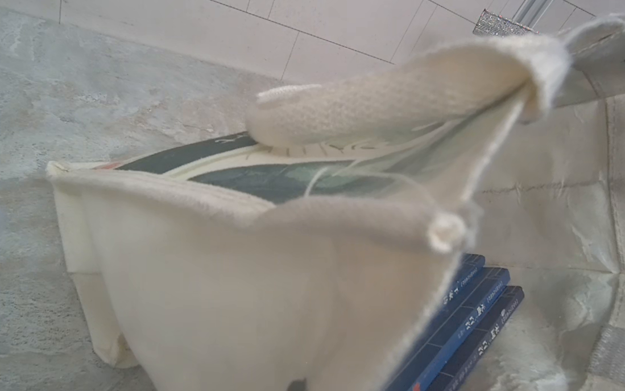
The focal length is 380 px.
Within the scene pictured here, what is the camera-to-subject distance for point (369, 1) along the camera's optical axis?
636 mm

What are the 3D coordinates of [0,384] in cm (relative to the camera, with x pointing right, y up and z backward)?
(-15.5, -8.7, -19.5)

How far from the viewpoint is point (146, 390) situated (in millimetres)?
221

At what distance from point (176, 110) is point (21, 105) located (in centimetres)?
13.6

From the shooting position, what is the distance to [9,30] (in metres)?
0.400

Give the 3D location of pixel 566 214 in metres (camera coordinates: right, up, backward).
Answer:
(0.151, -0.010, -0.225)

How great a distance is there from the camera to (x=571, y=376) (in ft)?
0.716

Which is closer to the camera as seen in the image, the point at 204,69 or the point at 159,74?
the point at 159,74

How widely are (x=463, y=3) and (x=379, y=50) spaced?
0.188 meters

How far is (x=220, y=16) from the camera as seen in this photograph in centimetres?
55.7

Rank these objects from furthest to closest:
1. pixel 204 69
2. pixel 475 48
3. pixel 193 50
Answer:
pixel 193 50 → pixel 204 69 → pixel 475 48

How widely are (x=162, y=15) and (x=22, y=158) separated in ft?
1.037

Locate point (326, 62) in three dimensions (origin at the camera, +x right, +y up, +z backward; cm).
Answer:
(2.5, 22.5, -67.8)

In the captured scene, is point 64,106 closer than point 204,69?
Yes

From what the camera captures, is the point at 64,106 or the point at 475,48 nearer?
the point at 475,48

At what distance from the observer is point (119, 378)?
219 mm

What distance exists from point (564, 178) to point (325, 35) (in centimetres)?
50.9

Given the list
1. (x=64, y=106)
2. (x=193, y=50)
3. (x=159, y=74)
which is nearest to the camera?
(x=64, y=106)

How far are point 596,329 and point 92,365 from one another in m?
0.288

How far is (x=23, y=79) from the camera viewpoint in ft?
1.167

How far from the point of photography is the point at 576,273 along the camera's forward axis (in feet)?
0.763

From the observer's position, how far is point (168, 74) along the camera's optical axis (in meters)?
0.465

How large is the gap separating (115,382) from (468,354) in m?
0.193
